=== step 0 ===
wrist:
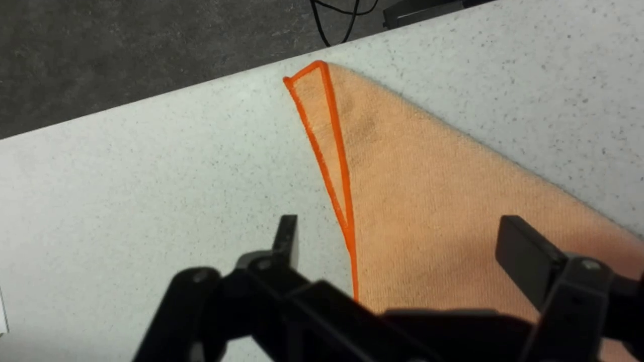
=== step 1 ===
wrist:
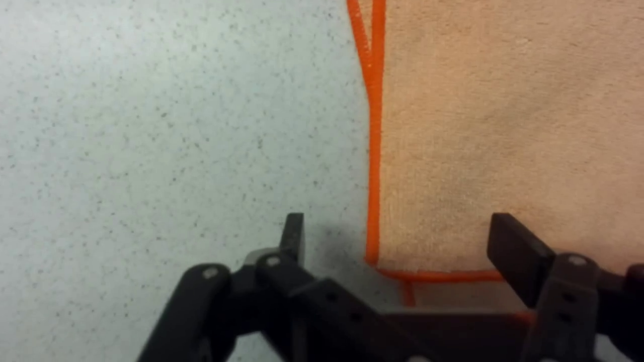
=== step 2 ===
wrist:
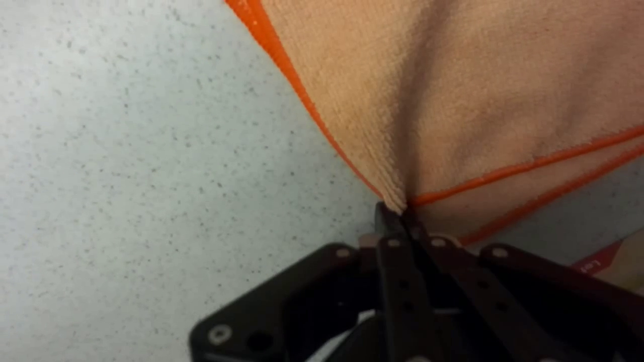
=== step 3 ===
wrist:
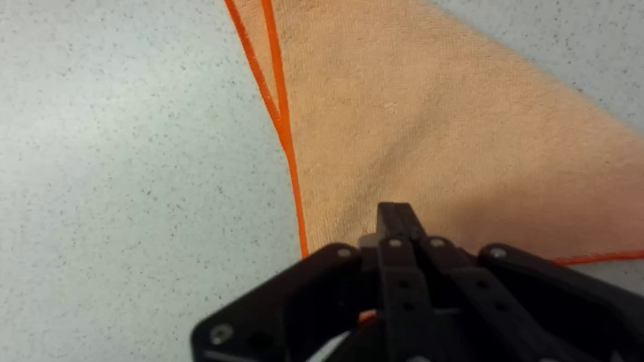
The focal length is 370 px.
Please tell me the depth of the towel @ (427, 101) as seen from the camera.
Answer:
19.9 centimetres
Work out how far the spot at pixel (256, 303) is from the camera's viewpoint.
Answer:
9.7 centimetres
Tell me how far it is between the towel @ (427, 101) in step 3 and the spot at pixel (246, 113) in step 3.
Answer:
11.2 centimetres
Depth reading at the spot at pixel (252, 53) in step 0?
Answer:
130.8 centimetres
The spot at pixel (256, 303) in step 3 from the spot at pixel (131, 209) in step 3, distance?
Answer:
19.3 centimetres
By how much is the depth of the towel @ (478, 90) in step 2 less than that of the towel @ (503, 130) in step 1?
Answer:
2.9 centimetres
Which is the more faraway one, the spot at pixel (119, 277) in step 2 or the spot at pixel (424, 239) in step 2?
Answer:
The spot at pixel (119, 277) in step 2
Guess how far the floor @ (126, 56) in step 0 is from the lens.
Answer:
156.6 centimetres
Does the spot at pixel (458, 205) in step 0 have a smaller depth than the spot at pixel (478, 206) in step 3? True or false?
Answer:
False
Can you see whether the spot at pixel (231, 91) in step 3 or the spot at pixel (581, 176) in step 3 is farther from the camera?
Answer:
The spot at pixel (231, 91) in step 3
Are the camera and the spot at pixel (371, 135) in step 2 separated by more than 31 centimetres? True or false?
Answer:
False
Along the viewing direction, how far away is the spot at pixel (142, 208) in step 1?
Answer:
18.8 centimetres
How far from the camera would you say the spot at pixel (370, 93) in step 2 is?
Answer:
14.8 centimetres
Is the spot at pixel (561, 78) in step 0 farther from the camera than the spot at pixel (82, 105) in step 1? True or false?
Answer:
True
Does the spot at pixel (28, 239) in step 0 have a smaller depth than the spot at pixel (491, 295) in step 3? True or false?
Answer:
False
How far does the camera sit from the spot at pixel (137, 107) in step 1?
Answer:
18.4 centimetres
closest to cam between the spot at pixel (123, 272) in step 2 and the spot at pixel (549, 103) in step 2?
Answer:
The spot at pixel (549, 103) in step 2
